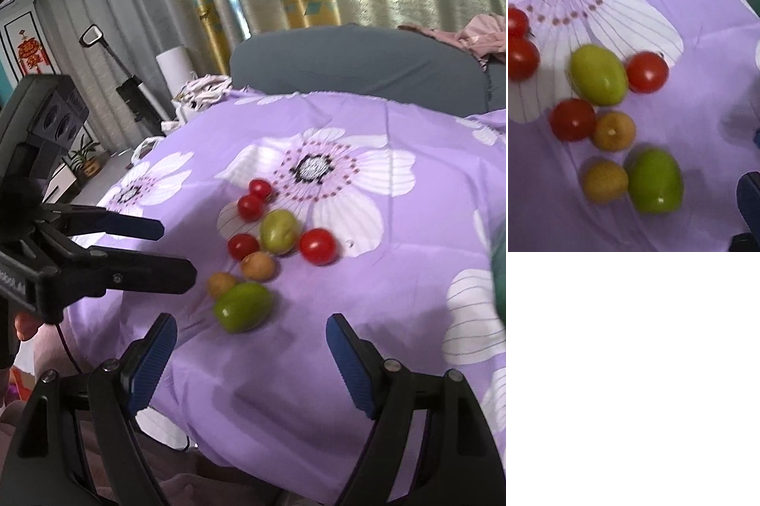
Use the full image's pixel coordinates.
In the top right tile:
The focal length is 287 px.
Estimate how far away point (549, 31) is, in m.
0.213
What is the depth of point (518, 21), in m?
0.185
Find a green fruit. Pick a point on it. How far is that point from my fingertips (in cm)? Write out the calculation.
Where the fingertips would meet: at (620, 165), depth ≈ 13.1 cm
Green fruit: at (599, 75), depth ≈ 17.8 cm
Ahead = object depth - fingertip depth = 17.8 - 13.1 = 4.7 cm
Right of the fingertips ≈ -1.3 cm
Down from the fingertips ≈ -4.4 cm
Distance = √(ahead² + right² + down²) = √(4.7² + (-1.3)² + (-4.4)²) = 6.6 cm
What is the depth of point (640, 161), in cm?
16.5
